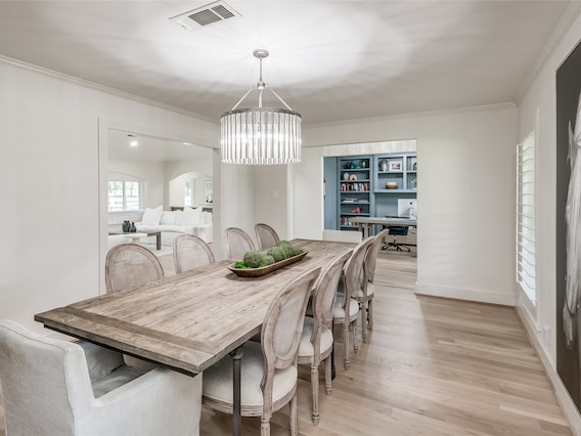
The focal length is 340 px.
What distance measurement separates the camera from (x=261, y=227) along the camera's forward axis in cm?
433

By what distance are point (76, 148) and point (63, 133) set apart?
0.53 ft

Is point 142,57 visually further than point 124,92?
No

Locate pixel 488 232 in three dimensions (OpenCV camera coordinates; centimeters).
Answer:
(241, 18, 430)

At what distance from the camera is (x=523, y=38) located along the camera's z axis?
2395mm

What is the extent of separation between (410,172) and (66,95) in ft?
24.5

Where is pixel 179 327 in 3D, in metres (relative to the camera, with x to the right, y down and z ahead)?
(-0.48, 0.47, 1.47)

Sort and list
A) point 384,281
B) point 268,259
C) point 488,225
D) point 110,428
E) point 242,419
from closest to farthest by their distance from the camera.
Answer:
point 110,428
point 242,419
point 268,259
point 488,225
point 384,281

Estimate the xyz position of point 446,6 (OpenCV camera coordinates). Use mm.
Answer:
(868, -1179, 1953)

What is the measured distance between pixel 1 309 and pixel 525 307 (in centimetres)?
469

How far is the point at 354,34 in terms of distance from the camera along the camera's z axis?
225 centimetres

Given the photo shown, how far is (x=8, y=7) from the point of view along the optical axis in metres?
1.85

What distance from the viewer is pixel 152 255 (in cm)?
234

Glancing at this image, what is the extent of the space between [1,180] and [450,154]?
4682 millimetres

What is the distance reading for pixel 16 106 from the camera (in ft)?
8.74

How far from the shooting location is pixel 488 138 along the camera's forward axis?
4.23 meters

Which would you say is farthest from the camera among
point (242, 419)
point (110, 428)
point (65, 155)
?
point (65, 155)

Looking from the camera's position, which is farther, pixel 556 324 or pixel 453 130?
pixel 453 130

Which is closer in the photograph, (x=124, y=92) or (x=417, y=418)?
(x=417, y=418)

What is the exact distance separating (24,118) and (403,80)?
10.7 ft

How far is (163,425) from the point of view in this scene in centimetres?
128

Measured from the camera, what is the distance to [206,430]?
6.29 ft

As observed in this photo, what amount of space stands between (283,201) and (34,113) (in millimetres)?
3470
